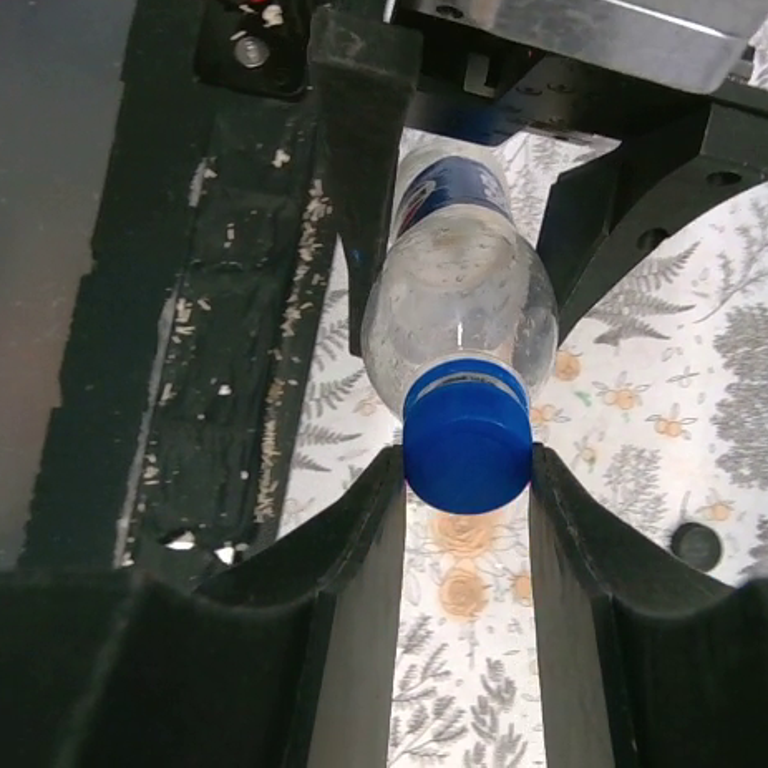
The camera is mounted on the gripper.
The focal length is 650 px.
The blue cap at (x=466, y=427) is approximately 0.028 m in width.
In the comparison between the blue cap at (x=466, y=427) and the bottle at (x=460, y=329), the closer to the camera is the blue cap.
